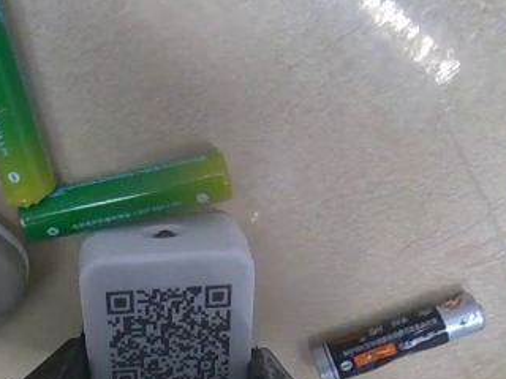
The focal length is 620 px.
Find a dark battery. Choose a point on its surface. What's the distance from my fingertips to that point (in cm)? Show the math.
Where the fingertips would meet: pixel (170, 356), depth ≈ 14.8 cm
Dark battery: pixel (427, 327), depth ≈ 14.9 cm
Ahead = object depth − fingertip depth = 14.9 − 14.8 = 0.1 cm
Right of the fingertips ≈ 6.2 cm
Down from the fingertips ≈ -0.7 cm
Total distance = √(ahead² + right² + down²) = √(0.1² + 6.2² + (-0.7)²) = 6.2 cm
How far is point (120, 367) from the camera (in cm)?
13.0
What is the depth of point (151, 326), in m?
0.13
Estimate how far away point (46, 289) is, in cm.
14.2
